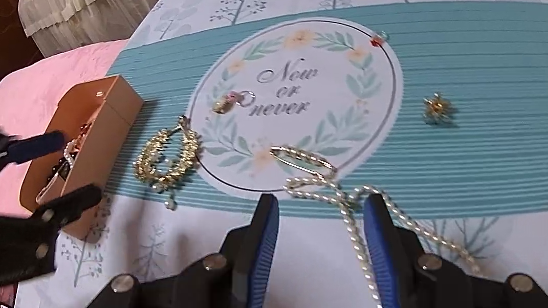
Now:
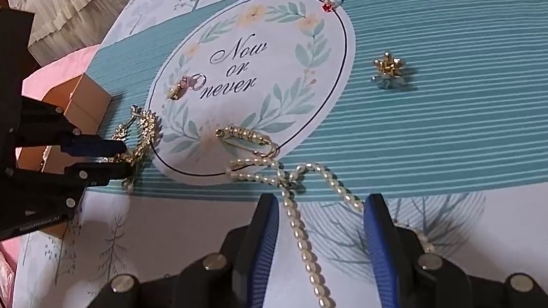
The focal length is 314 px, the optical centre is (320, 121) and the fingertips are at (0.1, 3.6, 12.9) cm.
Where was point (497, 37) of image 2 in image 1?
[525, 85]
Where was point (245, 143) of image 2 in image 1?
[301, 164]
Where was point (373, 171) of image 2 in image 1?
[423, 195]
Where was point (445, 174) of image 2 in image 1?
[482, 200]
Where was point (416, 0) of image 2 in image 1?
[455, 44]
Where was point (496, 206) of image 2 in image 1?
[521, 227]
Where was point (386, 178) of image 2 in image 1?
[434, 201]
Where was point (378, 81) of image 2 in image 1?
[427, 117]
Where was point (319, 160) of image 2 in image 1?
[375, 184]
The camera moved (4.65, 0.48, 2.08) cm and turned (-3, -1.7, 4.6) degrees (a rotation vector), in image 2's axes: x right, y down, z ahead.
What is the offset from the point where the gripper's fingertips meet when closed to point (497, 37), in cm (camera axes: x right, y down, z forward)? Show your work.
Same point in image 1: (525, 85)
Lens distortion: too large to triangulate
Depth ≈ 19.0 cm
Right of the camera ≈ 12.4 cm
Down from the camera ≈ -5.9 cm
From the fingertips = (right, down, depth) − fingertips = (12.4, -5.9, 19.0) − (0.1, 3.6, 12.9) = (12.3, -9.5, 6.1) cm
Between the fingers? no
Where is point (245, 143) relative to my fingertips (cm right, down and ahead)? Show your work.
Same point in image 1: (301, 164)
Lens distortion: small
Without the rotation = (301, 164) rotated by (3, 1.7, -4.6) degrees = (313, 148)
Shift in x = 313 − 245 = 68 px
Pixels from centre = 313 − 320 = -7 px
Depth = (focal length × move right − pixels from centre × move ahead) ÷ shift = (314 × 4.65 − (-7) × 2.08) ÷ 68 = (1460.1 − (-14.56)) ÷ 68 = 1474.66 ÷ 68 = 21.7 cm
Right of the camera ≈ -5.3 cm
Down from the camera ≈ 1.6 cm
From the fingertips = (right, down, depth) − fingertips = (-5.3, 1.6, 21.7) − (0.1, 3.6, 12.9) = (-5.4, -2.0, 8.8) cm
Between the fingers? no
